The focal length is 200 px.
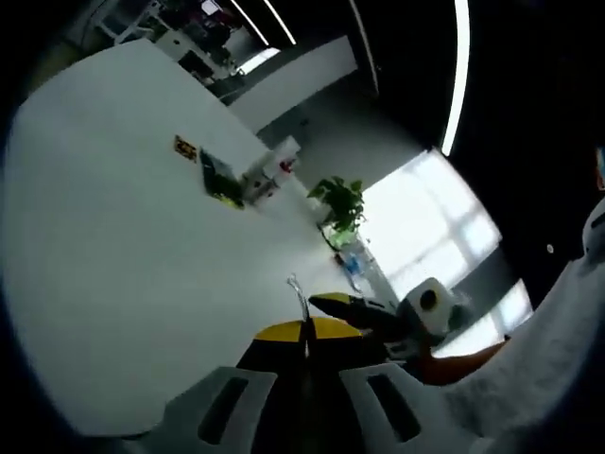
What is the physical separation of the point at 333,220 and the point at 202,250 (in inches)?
39.56

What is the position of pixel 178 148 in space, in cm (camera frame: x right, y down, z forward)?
(-25.5, -15.7, 31.9)

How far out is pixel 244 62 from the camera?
12.598 ft

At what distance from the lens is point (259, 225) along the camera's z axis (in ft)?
1.550

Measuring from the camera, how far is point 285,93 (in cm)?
246.9

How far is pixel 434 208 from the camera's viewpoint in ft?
7.474

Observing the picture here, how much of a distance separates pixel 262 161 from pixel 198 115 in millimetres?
305

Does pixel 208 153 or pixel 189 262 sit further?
pixel 208 153

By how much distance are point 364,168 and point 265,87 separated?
73.25 inches

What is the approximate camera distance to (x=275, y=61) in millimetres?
2201

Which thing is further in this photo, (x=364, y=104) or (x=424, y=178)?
(x=364, y=104)

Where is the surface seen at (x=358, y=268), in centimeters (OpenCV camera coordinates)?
(32.4, 25.2, 118.9)

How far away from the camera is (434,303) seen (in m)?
0.183

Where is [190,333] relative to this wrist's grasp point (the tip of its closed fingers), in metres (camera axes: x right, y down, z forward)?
(-0.115, 0.058, 0.034)

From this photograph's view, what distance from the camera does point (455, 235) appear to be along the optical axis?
2.085 meters

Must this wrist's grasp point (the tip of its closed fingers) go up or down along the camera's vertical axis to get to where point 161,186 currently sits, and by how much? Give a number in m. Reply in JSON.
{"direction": "up", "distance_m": 0.109}

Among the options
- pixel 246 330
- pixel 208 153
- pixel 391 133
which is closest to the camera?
pixel 246 330

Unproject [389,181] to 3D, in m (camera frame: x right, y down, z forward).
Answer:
(1.179, -0.645, 2.598)

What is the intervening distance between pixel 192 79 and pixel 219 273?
3.083 ft

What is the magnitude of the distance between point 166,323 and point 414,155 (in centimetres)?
316.5

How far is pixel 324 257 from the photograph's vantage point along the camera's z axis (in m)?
0.885

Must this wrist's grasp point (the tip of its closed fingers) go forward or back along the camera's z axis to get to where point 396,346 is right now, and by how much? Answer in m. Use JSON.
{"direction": "forward", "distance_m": 0.046}

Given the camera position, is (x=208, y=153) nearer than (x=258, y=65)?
Yes

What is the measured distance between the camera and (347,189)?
122.5 centimetres

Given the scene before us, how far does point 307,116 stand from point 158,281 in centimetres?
383.4

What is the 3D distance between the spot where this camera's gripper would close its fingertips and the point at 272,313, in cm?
21.4

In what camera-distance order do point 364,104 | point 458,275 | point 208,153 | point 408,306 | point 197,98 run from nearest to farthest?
point 408,306, point 208,153, point 197,98, point 458,275, point 364,104
